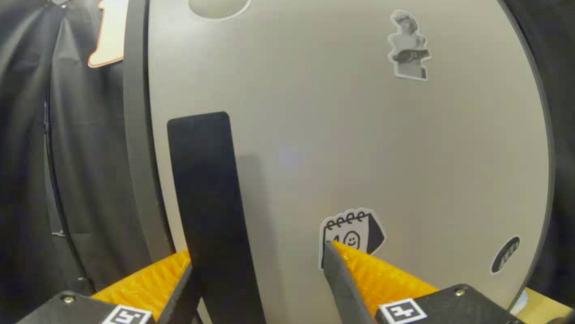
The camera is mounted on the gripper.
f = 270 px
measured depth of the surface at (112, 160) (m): 0.591
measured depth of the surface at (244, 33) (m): 0.147
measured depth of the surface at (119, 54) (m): 0.582
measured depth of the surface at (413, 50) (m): 0.160
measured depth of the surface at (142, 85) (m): 0.136
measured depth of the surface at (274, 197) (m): 0.151
